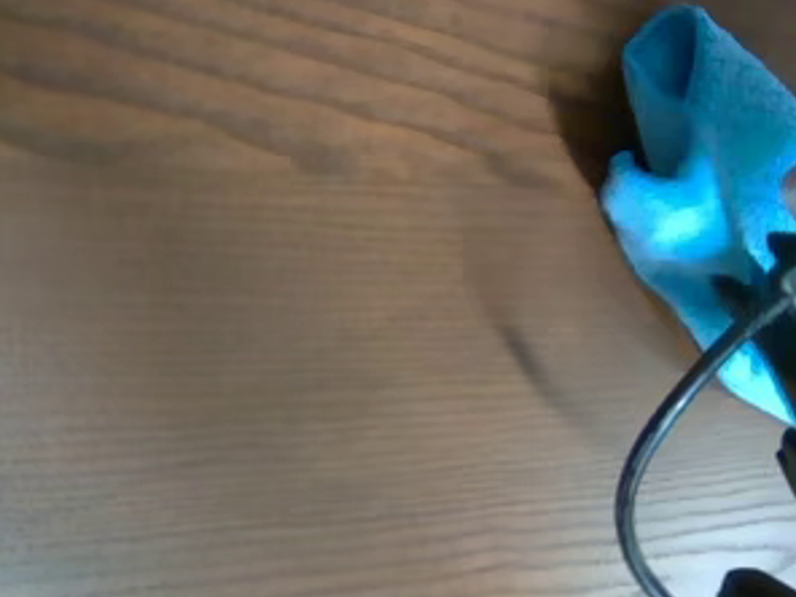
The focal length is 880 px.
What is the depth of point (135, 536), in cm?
28.4
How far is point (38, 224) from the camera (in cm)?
25.6
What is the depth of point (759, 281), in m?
0.319
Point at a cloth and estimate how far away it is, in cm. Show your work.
Location: (730, 133)
Edge pixels: (621, 241), (779, 83)
Size in pixels = √((779 − 621)² + (241 − 83)²) = 223 px
True size ≈ 8.0 cm
Depth = focal length × true size ÷ size in pixels = 880 × 8.0 ÷ 223 = 31.6 cm
